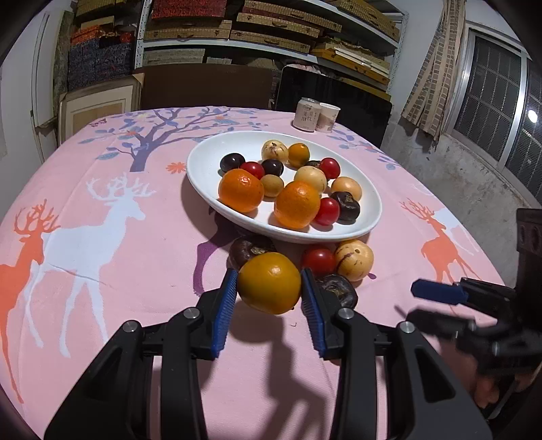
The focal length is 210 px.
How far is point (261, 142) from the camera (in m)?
0.340
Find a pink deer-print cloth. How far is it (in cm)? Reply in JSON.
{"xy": [102, 237], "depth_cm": 15.8}
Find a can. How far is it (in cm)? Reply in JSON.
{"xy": [307, 113], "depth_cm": 49.6}
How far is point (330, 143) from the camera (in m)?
0.497
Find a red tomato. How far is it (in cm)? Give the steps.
Position in the image: (318, 261)
Endpoints: (301, 261), (335, 261)
Span in the image = 335 − 301 = 34 px
Actual span ≈ 3.0 cm
Depth = focal length × actual span / span in the image = 210 × 3.0 / 34 = 18.5 cm
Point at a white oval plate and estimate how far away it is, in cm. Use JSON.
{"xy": [203, 169], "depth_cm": 24.6}
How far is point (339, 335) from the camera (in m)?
0.069
